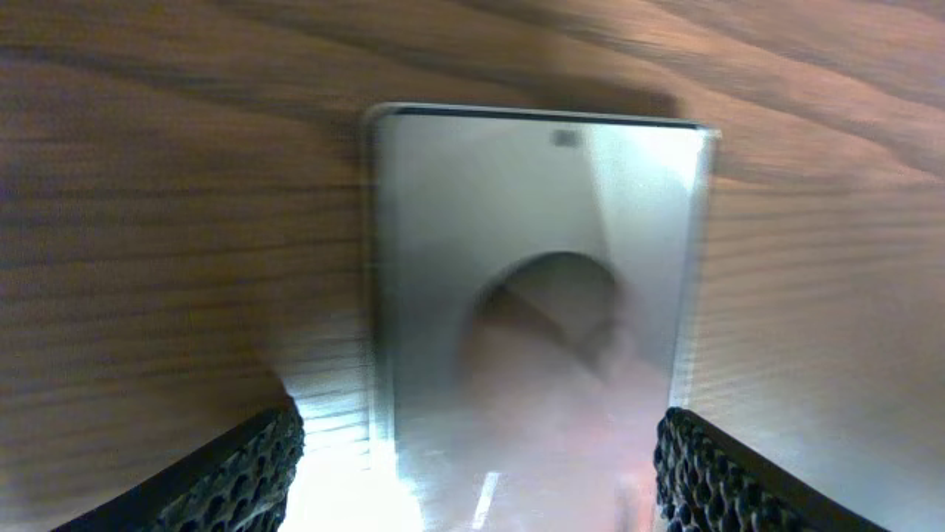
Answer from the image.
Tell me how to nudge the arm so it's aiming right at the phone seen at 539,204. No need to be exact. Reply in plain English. Pointing the fingers straight at the phone seen at 539,204 calls for a shift of 1 centimeter to the right and 4 centimeters up.
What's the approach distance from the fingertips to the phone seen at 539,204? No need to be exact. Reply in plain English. Depth-wise, along the approach, the phone seen at 539,204 lies in front of the fingers by 3 centimeters.
